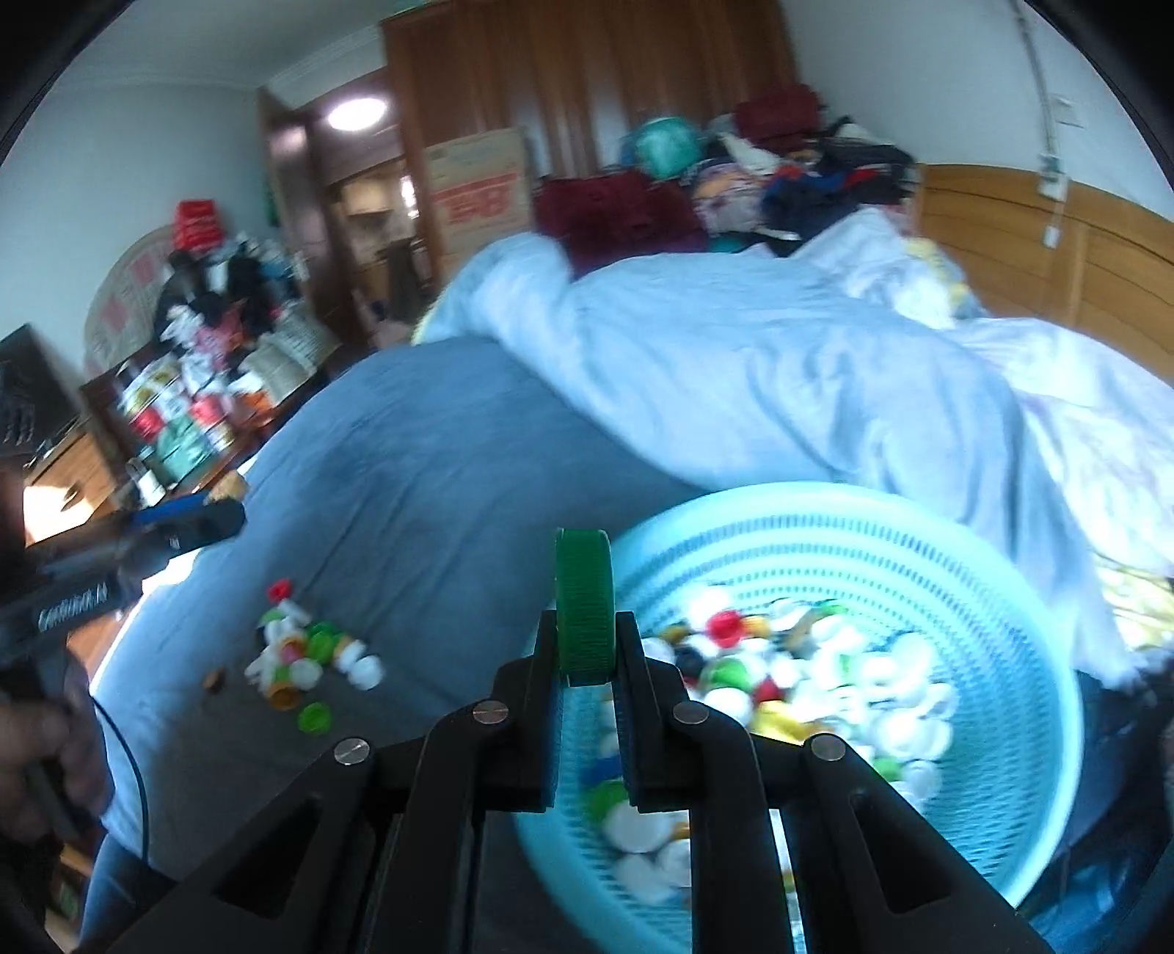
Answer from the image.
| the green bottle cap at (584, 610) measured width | 0.5 inches |
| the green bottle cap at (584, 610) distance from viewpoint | 4.1 inches |
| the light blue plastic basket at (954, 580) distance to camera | 9.7 inches |
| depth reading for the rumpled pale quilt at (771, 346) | 23.6 inches |
